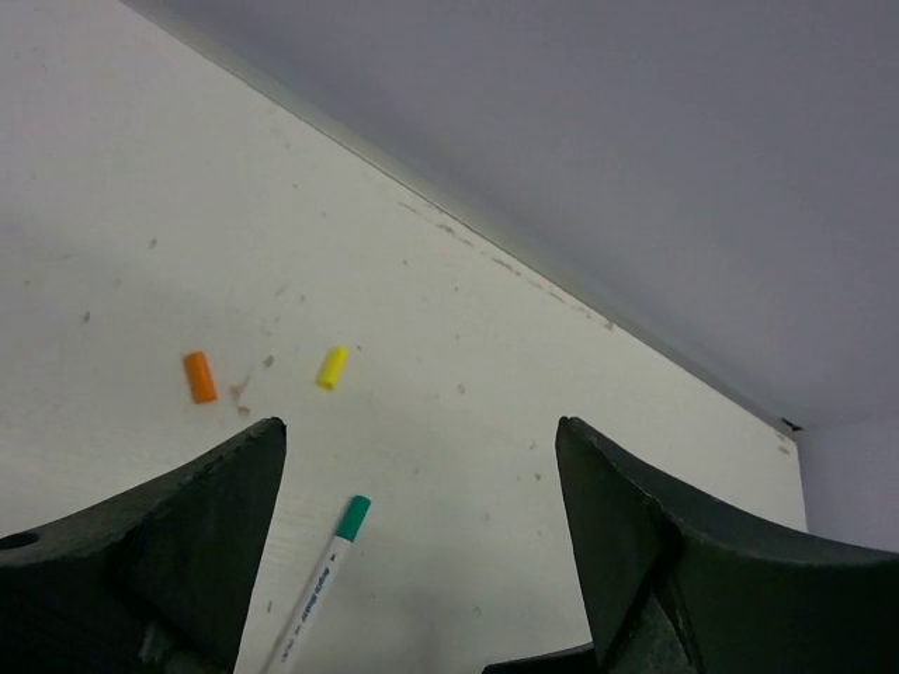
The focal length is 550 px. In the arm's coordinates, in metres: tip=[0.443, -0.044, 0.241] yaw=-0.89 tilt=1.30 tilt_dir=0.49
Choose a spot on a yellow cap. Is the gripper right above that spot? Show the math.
Yellow cap: at (332, 368)
Going straight down, the gripper lands at: (212, 506)
Offset right in the picture ≈ 0.063 m
Offset up in the picture ≈ 0.098 m
Picture right, in the arm's axes = (cos(yaw), sin(yaw)) = (cos(-0.89), sin(-0.89)) = (0.629, -0.777)
Picture up, in the arm's axes = (-sin(yaw), cos(yaw)) = (0.777, 0.629)
Move = offset right · picture right + offset up · picture up = 0.063 · (0.629, -0.777) + 0.098 · (0.777, 0.629) = (0.116, 0.013) m
Target = tip + move = (0.443, -0.044) + (0.116, 0.013) = (0.559, -0.031) m
Length of the move = √(0.116² + 0.013²) = 0.117 m
Lined up (within 0.02 m)? 0.117 ≥ 0.02, so no
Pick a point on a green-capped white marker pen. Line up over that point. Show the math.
Green-capped white marker pen: at (306, 611)
Going straight down, the gripper lands at: (212, 506)
Offset right in the picture ≈ 0.065 m
Offset up in the picture ≈ -0.058 m
Picture right, in the arm's axes = (cos(yaw), sin(yaw)) = (cos(-0.89), sin(-0.89)) = (0.629, -0.777)
Picture up, in the arm's axes = (-sin(yaw), cos(yaw)) = (0.777, 0.629)
Move = offset right · picture right + offset up · picture up = 0.065 · (0.629, -0.777) + (-0.058) · (0.777, 0.629) = (-0.004, -0.087) m
Target = tip + move = (0.443, -0.044) + (-0.004, -0.087) = (0.439, -0.131) m
Length of the move = √((-0.004)² + (-0.087)²) = 0.087 m
Lined up already (within 0.02 m)? 0.087 ≥ 0.02, so no
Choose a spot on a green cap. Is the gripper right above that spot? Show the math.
Green cap: at (360, 504)
Going straight down, the gripper lands at: (212, 506)
Offset right in the picture ≈ 0.095 m
Offset up in the picture ≈ 0.008 m
Picture right, in the arm's axes = (cos(yaw), sin(yaw)) = (cos(-0.89), sin(-0.89)) = (0.629, -0.777)
Picture up, in the arm's axes = (-sin(yaw), cos(yaw)) = (0.777, 0.629)
Move = offset right · picture right + offset up · picture up = 0.095 · (0.629, -0.777) + 0.008 · (0.777, 0.629) = (0.066, -0.069) m
Target = tip + move = (0.443, -0.044) + (0.066, -0.069) = (0.509, -0.113) m
Length of the move = √(0.066² + (-0.069)²) = 0.095 m
Lined up (within 0.02 m)? 0.095 ≥ 0.02, so no
